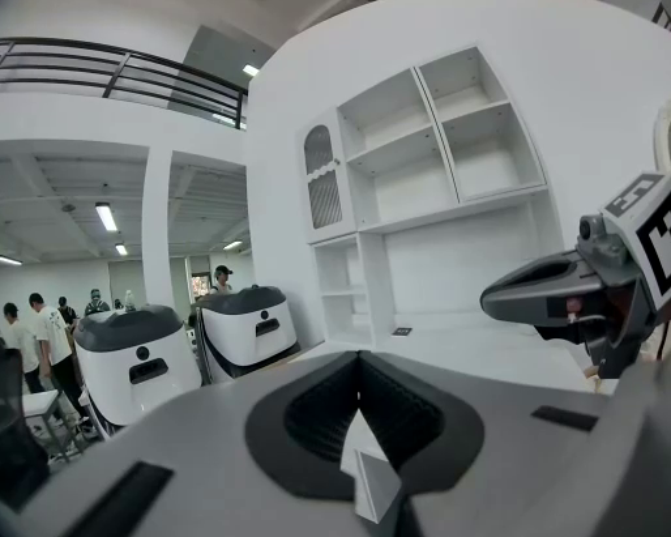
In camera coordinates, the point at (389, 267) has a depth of 0.995 m.
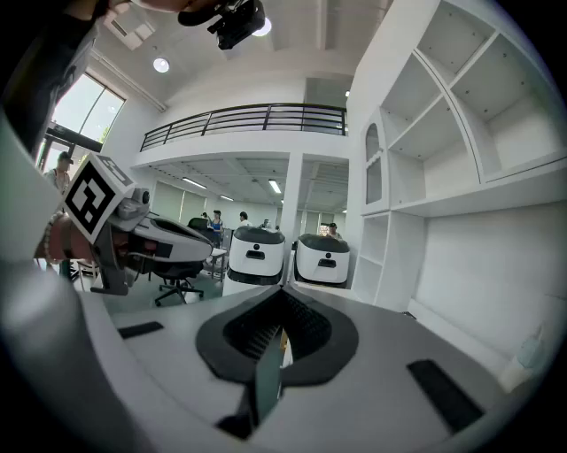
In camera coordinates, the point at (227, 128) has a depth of 2.444 m.
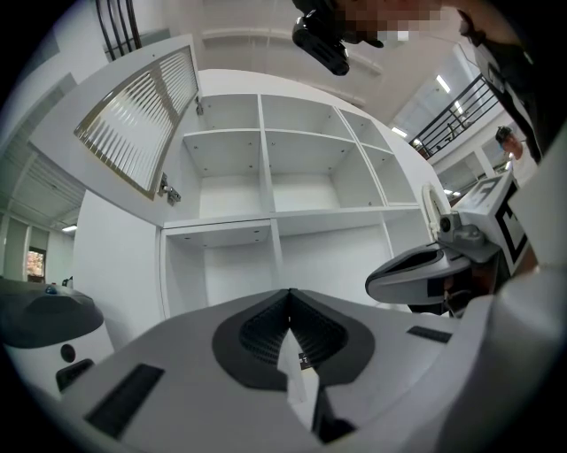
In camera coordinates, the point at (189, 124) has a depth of 0.357 m.
